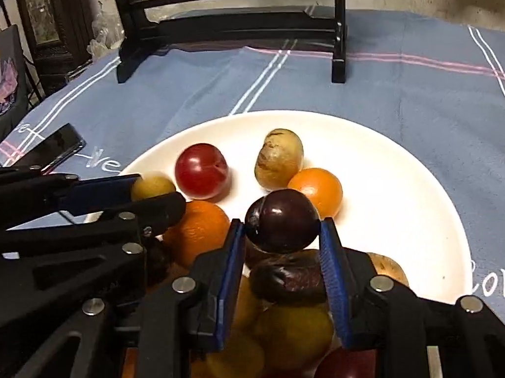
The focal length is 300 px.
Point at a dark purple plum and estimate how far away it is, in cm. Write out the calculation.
Location: (282, 221)
Endpoints: (271, 192), (291, 253)
Apparent size = √((291 − 271)² + (253 − 192)²) = 64 px
Real size ≈ 2.5 cm
Distance from the camera = focal length × real size / apparent size = 300 × 2.5 / 64 = 11.7 cm
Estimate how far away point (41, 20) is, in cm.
114.5
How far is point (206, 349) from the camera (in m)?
0.06
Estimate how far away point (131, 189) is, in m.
0.15
